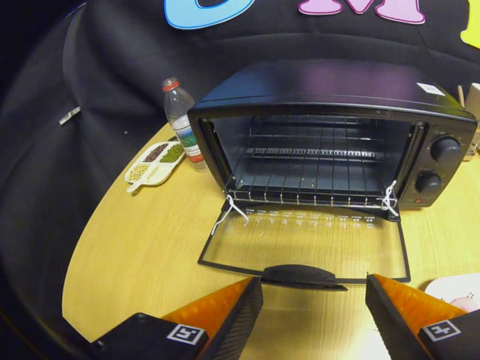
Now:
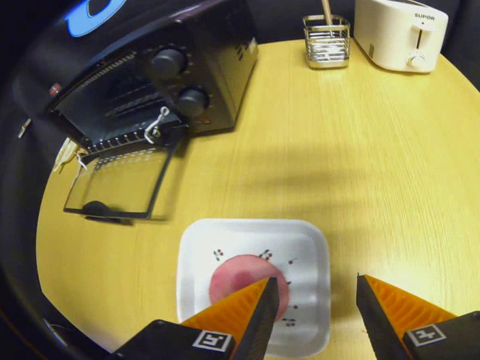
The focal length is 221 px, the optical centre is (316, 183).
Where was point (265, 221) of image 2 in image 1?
[479, 278]
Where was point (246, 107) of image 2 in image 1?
hidden
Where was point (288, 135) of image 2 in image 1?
[468, 219]
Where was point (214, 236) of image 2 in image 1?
[447, 294]
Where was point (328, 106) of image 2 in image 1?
[479, 196]
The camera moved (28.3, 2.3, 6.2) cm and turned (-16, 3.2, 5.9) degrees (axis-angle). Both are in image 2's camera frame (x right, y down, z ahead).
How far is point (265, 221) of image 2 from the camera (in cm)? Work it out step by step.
In image 1: (479, 278)
Lens distortion: too large to triangulate
Depth by eye ≈ 20.4 cm
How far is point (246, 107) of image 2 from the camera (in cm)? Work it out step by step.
In image 1: hidden, so can't triangulate
Depth by eye ≈ 30.3 cm
